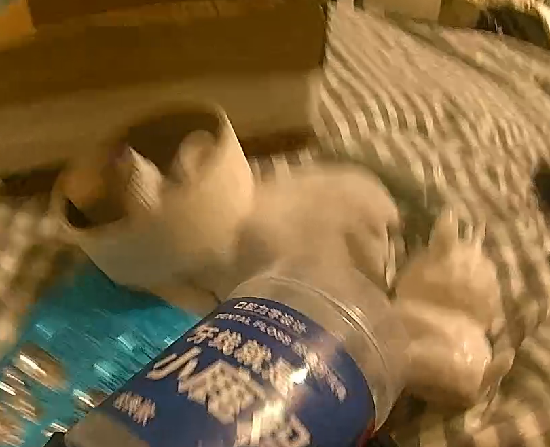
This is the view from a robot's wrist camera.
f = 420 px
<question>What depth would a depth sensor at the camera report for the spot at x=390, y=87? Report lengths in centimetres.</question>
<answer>37.4</answer>
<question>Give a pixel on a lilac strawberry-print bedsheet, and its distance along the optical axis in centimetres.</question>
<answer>lilac strawberry-print bedsheet not visible</answer>
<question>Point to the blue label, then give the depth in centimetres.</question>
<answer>x=237, y=428, 7.0 centimeters</answer>
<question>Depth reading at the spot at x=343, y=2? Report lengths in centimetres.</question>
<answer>166.9</answer>
